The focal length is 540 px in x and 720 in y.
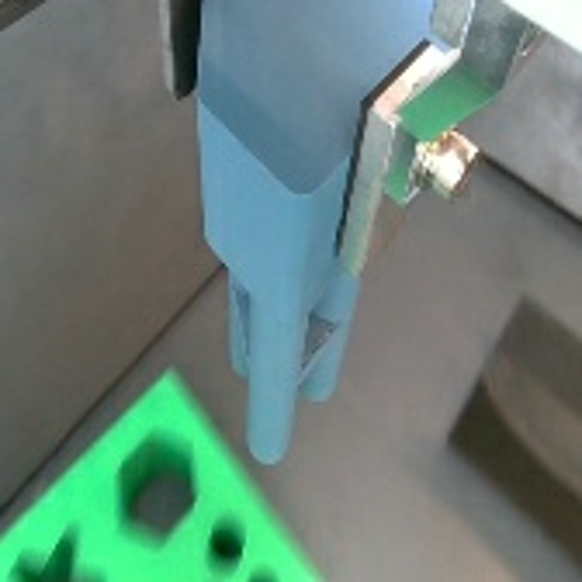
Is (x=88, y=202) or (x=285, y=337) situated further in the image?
(x=88, y=202)

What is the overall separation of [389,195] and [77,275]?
1.048ft

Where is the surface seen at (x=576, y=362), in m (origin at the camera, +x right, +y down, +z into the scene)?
(0.216, 0.040, 0.434)

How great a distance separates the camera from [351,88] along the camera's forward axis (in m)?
0.142

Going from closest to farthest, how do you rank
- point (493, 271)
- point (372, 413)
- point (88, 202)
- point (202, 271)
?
point (88, 202), point (372, 413), point (202, 271), point (493, 271)

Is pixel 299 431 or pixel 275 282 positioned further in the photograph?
pixel 299 431

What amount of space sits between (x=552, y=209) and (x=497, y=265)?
3.29 inches

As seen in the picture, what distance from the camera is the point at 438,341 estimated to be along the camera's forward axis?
46.5 cm

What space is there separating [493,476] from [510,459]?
2.8 centimetres

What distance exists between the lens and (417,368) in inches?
17.79

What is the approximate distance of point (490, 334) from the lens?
472mm

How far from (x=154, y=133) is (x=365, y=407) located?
234 millimetres

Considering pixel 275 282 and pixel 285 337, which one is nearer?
pixel 275 282

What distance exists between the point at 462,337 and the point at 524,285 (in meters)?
0.076

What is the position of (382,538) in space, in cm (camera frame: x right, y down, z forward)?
(6.3, 12.9, 39.0)

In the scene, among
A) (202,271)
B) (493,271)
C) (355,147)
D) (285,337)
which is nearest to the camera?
(355,147)

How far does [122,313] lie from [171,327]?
0.150 feet

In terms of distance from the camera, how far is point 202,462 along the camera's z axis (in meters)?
0.350

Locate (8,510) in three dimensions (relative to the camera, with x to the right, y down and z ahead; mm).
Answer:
(-201, 118, 372)

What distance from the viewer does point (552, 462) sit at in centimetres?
36.3

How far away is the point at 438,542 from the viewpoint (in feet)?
1.289

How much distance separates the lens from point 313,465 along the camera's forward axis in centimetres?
40.9

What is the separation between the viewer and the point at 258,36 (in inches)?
5.70
